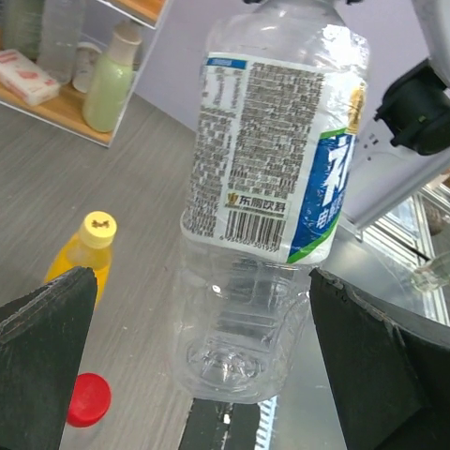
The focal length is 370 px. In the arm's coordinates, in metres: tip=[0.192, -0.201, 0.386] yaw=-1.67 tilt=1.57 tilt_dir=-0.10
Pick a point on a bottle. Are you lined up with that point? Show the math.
Bottle: pixel (285, 70)
Spot straight below the gripper: (182, 293)
Gap right in the image ≈ -0.005 m, after correcting for the viewing angle (in raw pixels, the point is right of the landing spot)
Gap up in the image ≈ 0.036 m
Image right, in the arm's axes = (cos(yaw), sin(yaw)) = (cos(-1.67), sin(-1.67)) = (-0.099, -0.995)
Image up, in the arm's axes = (-sin(yaw), cos(yaw)) = (0.995, -0.099)
Move = gap right × image right + gap up × image up = -0.005 × (-0.099, -0.995) + 0.036 × (0.995, -0.099) = (0.036, 0.001) m
Target = tip + move = (0.192, -0.201) + (0.036, 0.001) = (0.228, -0.200) m
Length of the move = √(0.036² + 0.001²) = 0.036 m
Lined up (within 0.02 m)? 0.036 ≥ 0.02, so no
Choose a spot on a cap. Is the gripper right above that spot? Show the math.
Cap: pixel (91, 397)
Spot straight below the gripper: (182, 293)
Gap right in the image ≈ -0.011 m
Gap up in the image ≈ -0.015 m
Image right, in the arm's axes = (cos(yaw), sin(yaw)) = (cos(-1.67), sin(-1.67)) = (-0.099, -0.995)
Image up, in the arm's axes = (-sin(yaw), cos(yaw)) = (0.995, -0.099)
Move = gap right × image right + gap up × image up = -0.011 × (-0.099, -0.995) + (-0.015) × (0.995, -0.099) = (-0.014, 0.012) m
Target = tip + move = (0.192, -0.201) + (-0.014, 0.012) = (0.178, -0.189) m
Length of the move = √((-0.014)² + 0.012²) = 0.018 m
Lined up (within 0.02 m)? 0.018 < 0.02, so yes
